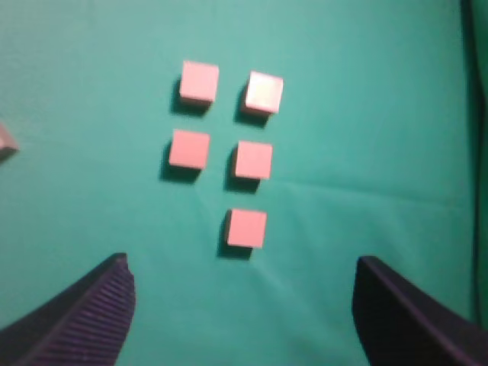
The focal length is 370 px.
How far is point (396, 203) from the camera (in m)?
0.352
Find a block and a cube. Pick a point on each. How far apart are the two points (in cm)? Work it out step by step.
Block: at (246, 224), depth: about 30.0 cm
Cube: at (188, 152), depth: about 29.5 cm
Difference across the image: about 7.3 cm
Depth difference = 30.0 - 29.5 = 0.5 cm
Total distance = sqrt(difference across the image^2 + depth difference^2) = sqrt(7.3^2 + 0.5^2) = 7.3 cm
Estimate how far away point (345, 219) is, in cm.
34.3
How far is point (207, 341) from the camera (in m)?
0.316
